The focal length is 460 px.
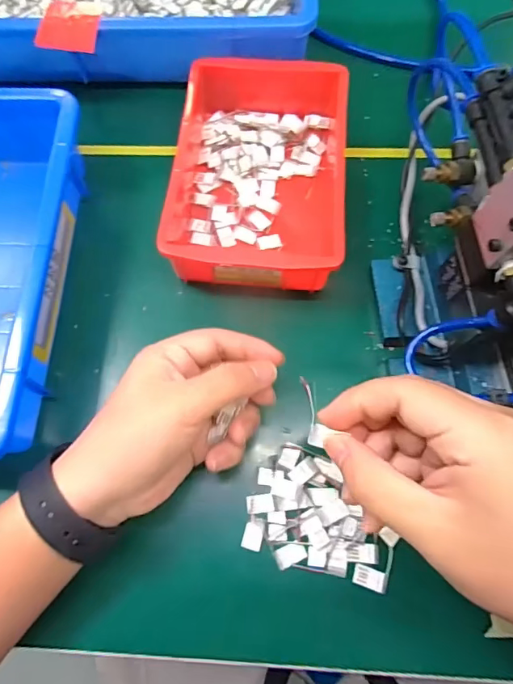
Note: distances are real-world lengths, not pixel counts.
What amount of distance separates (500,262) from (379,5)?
375mm

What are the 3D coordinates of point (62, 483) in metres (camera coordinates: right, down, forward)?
(-0.106, 0.076, 0.251)

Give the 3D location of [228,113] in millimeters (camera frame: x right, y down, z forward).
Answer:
(-27, -215, 421)

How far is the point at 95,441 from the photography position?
0.26 m

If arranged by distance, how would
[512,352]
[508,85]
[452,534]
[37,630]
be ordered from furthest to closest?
1. [512,352]
2. [37,630]
3. [508,85]
4. [452,534]

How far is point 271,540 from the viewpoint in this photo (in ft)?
1.04

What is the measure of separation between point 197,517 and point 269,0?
1.535ft

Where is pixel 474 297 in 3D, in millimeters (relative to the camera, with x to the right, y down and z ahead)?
(131, -28, 289)

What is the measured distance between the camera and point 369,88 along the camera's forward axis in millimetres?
448

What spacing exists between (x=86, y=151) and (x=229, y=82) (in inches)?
5.64

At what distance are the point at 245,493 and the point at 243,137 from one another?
302 millimetres

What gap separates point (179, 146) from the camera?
353mm

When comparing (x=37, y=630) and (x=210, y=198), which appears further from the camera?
(x=210, y=198)

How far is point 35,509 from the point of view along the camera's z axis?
24.7 cm

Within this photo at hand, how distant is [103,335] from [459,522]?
10.92 inches

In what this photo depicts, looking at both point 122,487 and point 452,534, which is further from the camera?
point 122,487

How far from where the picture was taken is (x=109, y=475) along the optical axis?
0.819 ft

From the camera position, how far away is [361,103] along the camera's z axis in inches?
17.33

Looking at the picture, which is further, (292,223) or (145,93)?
(145,93)

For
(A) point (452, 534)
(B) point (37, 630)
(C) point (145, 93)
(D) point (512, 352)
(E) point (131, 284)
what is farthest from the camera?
(C) point (145, 93)

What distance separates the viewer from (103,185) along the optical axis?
40.3 cm

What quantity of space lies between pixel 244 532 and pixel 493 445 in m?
0.18

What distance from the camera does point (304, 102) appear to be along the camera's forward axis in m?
0.41
